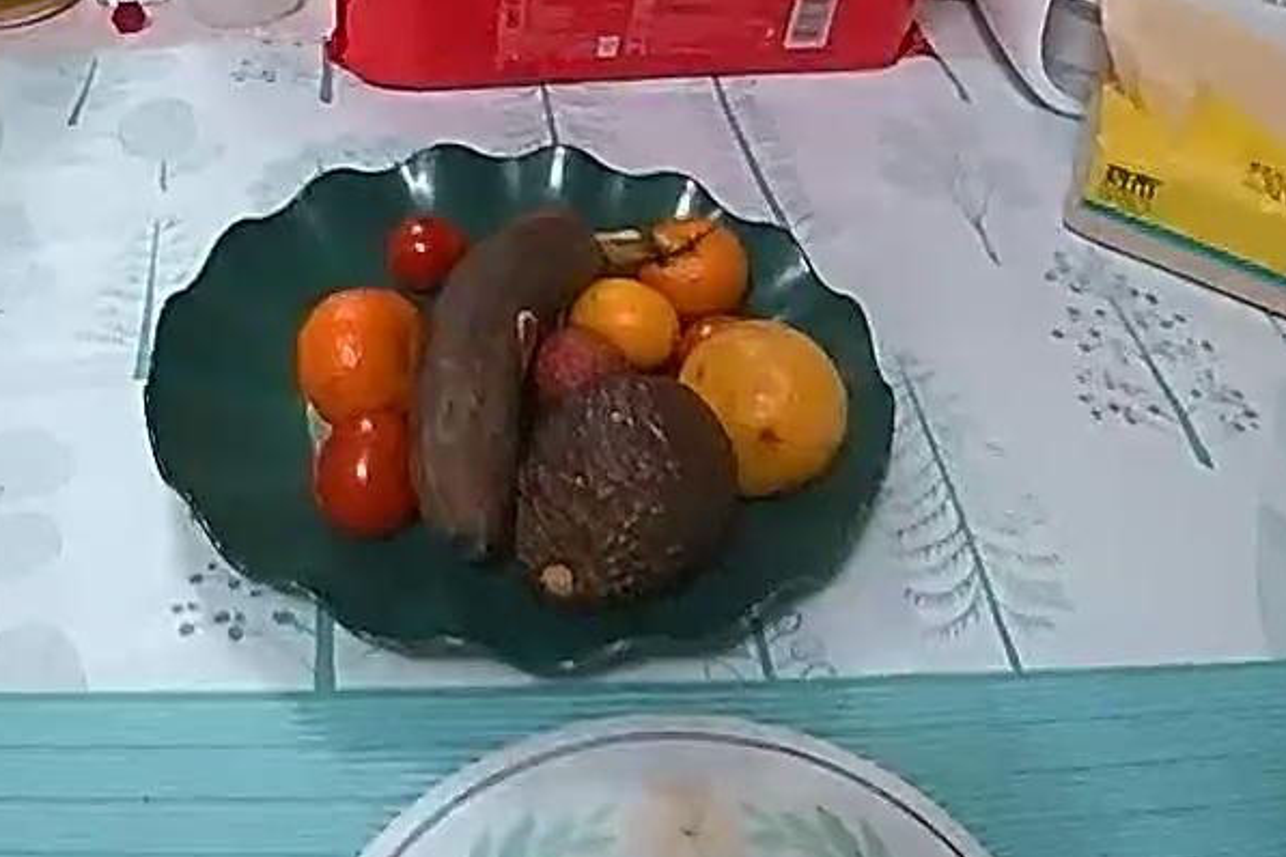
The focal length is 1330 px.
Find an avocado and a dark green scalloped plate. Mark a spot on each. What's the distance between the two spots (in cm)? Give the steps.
Avocado: at (623, 487), depth ~ 35.2 cm
Dark green scalloped plate: at (235, 483), depth ~ 40.4 cm
Offset in the image plane ~ 11.3 cm
Depth offset = 40.4 - 35.2 = 5.2 cm
Straight-line distance = sqrt(offset in the image plane**2 + depth offset**2) = sqrt(11.3**2 + 5.2**2) = 12.4 cm
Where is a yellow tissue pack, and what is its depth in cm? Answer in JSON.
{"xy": [1226, 181], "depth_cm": 47.3}
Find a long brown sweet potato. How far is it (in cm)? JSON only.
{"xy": [487, 380], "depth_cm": 38.0}
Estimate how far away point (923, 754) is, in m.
0.36
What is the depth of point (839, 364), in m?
0.43
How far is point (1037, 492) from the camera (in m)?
0.43
